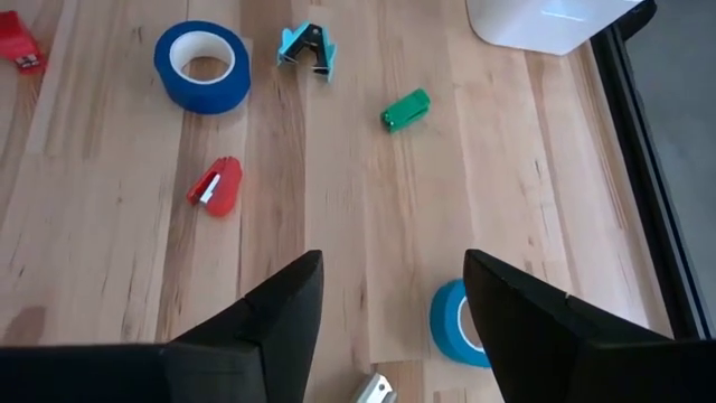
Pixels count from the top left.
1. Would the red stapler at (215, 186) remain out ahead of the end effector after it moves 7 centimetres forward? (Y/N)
Y.
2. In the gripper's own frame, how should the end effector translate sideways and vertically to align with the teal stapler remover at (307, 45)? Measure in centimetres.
To line the gripper up with the teal stapler remover at (307, 45) in its own frame, it should move 5.8 centimetres left and 7.1 centimetres up.
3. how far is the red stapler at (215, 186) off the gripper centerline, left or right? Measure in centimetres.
10.9 centimetres left, roughly.
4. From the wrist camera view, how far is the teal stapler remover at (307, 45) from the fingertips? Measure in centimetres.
The teal stapler remover at (307, 45) is 23.7 centimetres away.
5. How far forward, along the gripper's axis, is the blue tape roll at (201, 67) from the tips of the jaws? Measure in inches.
7.7 inches more.
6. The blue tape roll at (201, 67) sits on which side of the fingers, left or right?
My answer: left.
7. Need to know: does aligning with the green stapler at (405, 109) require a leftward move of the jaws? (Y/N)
N.
